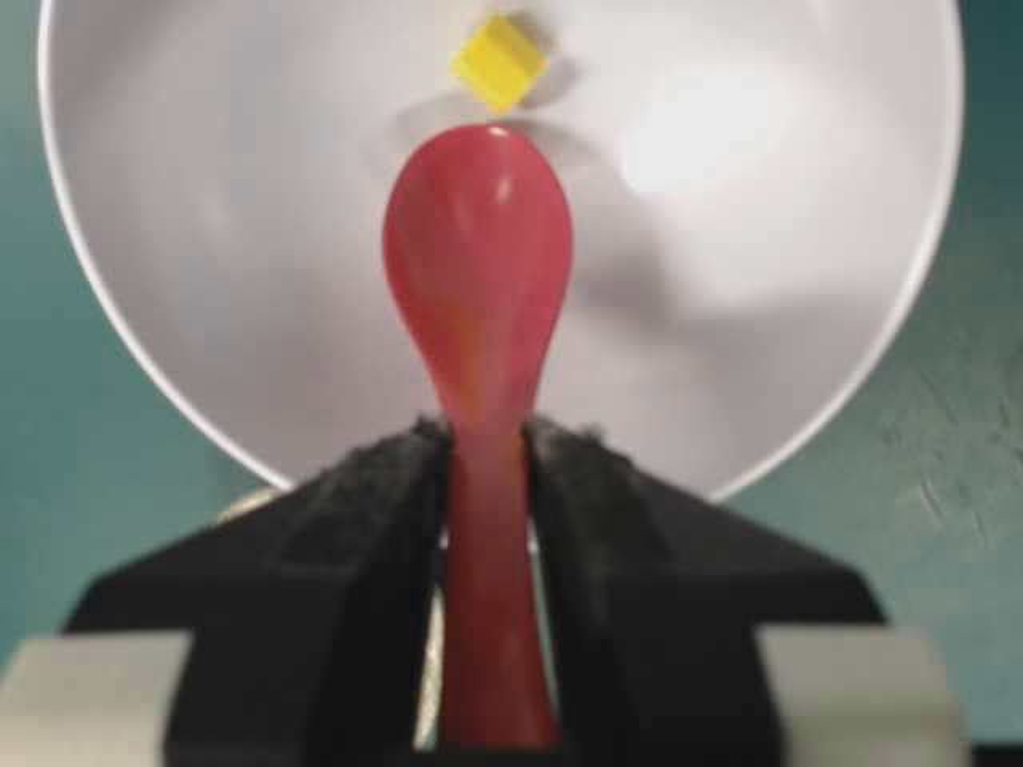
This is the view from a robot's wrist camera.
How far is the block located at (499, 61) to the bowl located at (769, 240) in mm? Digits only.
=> 69
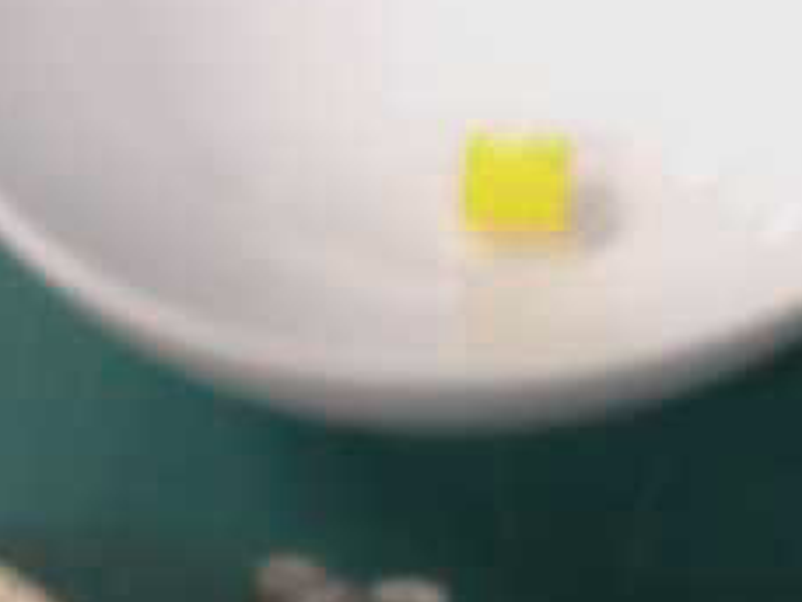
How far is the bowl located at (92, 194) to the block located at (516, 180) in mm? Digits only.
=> 61
